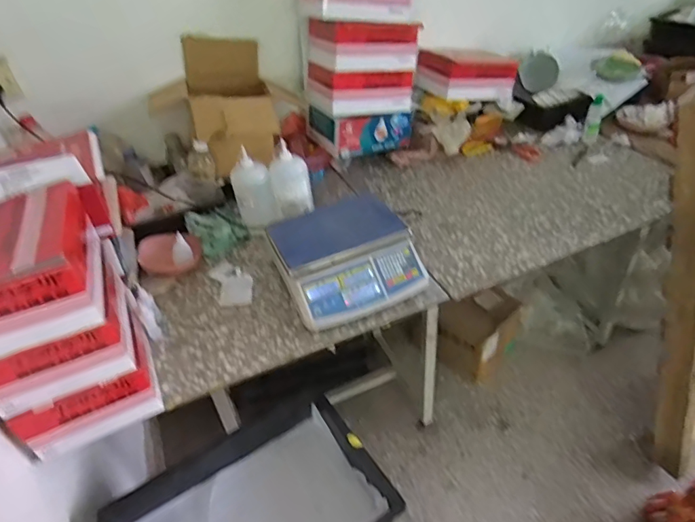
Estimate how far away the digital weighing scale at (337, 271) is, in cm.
100.4
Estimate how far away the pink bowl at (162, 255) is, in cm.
111.6
